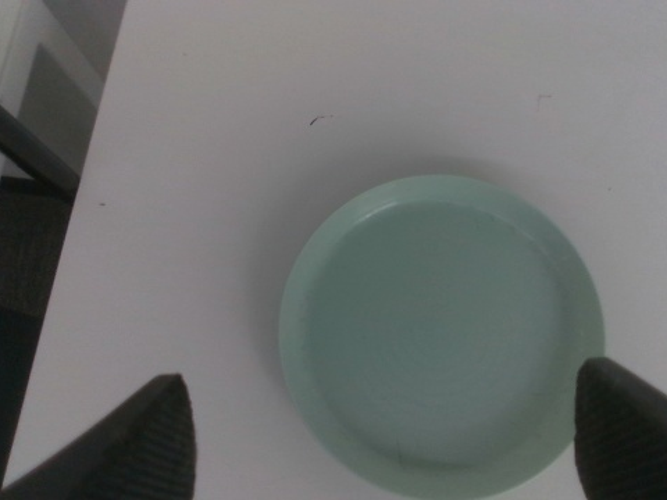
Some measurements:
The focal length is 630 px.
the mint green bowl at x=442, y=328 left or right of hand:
Right
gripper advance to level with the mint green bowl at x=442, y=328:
23.7 centimeters
